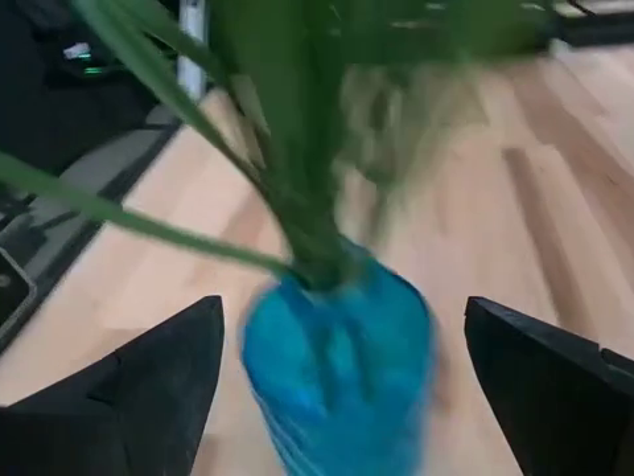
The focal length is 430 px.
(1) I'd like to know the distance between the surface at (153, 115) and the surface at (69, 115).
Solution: Roughly 0.548 m.
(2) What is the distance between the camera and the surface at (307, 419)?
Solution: Roughly 0.123 m.
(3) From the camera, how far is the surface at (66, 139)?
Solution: Roughly 2.282 m.
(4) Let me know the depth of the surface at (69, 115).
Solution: Roughly 2.260 m.
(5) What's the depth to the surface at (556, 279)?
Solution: Roughly 0.247 m.
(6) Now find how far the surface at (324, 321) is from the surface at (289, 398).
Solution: Roughly 0.025 m.
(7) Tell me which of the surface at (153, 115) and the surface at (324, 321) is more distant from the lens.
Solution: The surface at (153, 115).
